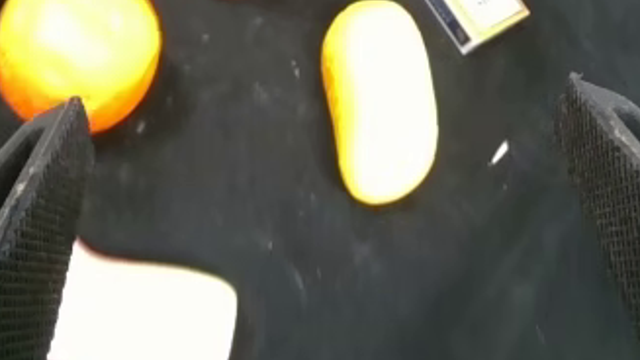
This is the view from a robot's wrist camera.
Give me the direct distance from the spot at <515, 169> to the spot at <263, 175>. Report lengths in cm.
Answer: The distance is about 18.0 centimeters.
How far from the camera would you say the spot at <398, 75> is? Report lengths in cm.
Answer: The camera is 34.6 centimeters from the spot at <398, 75>.
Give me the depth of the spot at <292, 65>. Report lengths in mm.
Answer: 371 millimeters, roughly.
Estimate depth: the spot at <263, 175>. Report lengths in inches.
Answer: Roughly 13.4 inches from the viewpoint.
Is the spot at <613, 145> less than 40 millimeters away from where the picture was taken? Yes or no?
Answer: no
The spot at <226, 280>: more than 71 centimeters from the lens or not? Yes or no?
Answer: no
